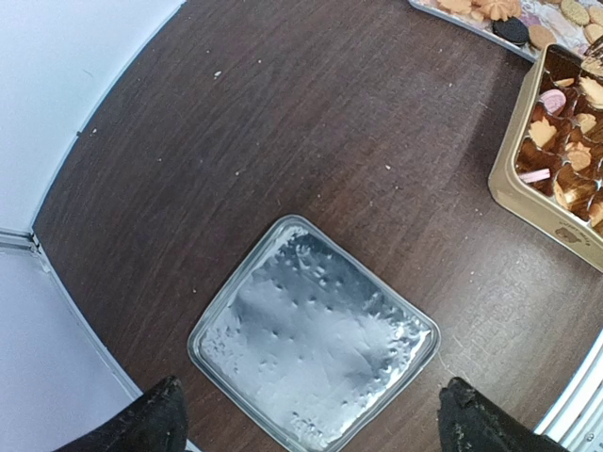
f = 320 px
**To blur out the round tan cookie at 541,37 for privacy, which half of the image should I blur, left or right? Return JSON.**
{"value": "right"}

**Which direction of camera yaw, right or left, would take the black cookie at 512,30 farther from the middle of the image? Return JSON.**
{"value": "left"}

